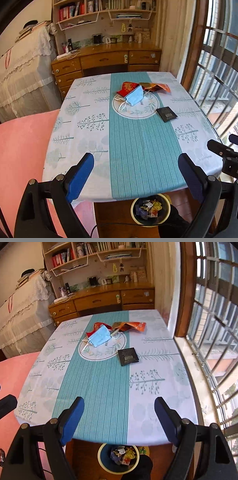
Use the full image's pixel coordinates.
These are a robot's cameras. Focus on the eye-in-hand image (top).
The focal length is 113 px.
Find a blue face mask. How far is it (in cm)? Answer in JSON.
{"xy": [135, 95], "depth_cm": 45.5}
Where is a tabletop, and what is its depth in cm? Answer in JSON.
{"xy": [91, 132], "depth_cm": 37.5}
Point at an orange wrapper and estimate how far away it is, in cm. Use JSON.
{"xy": [158, 86], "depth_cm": 50.0}
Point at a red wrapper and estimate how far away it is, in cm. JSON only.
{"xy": [127, 87], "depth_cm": 49.7}
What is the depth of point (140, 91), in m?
0.459
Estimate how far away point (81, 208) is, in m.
0.340
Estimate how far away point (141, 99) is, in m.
0.485
